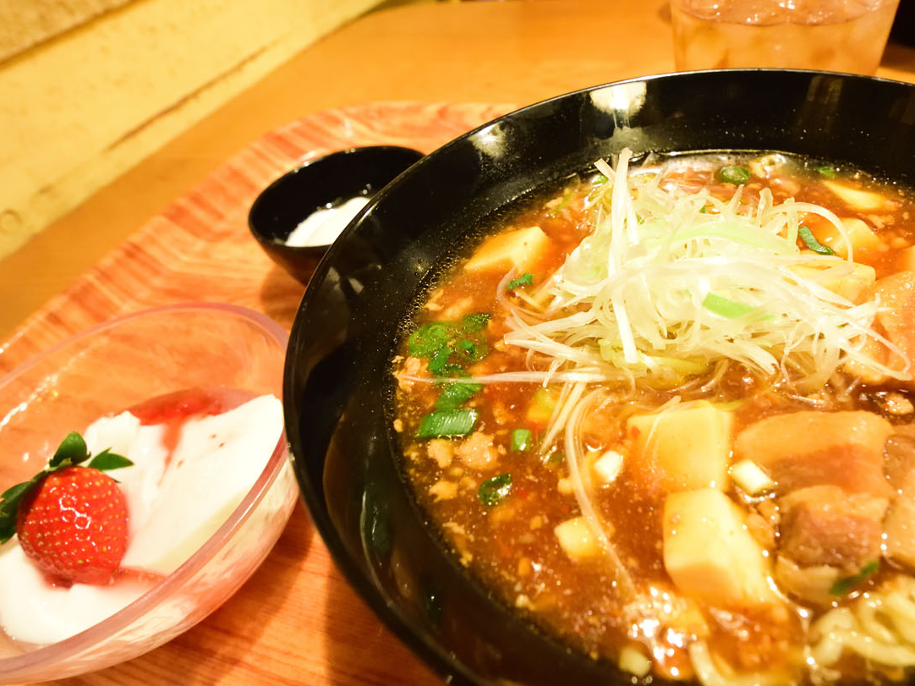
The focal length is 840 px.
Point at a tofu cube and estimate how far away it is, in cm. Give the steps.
Location: (714, 551)
Edges: (671, 494), (754, 603)
Apparent size = sqrt((754 - 671)^2 + (603 - 494)^2) = 137 px
True size ≈ 3.1 cm
Distance from the camera = focal length * true size / apparent size = 840 * 3.1 / 137 = 19.0 cm
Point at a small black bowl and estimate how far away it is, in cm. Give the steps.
Location: (317, 194)
Edges: (258, 242), (405, 146)
Apparent size = sqrt((405 - 258)^2 + (242 - 146)^2) = 176 px
True size ≈ 7.2 cm
Distance from the camera = focal length * true size / apparent size = 840 * 7.2 / 176 = 34.4 cm
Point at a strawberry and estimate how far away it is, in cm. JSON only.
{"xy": [67, 515], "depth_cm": 21.5}
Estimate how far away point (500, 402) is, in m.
0.239
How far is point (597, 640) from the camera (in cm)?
18.3
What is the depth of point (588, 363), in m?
0.241
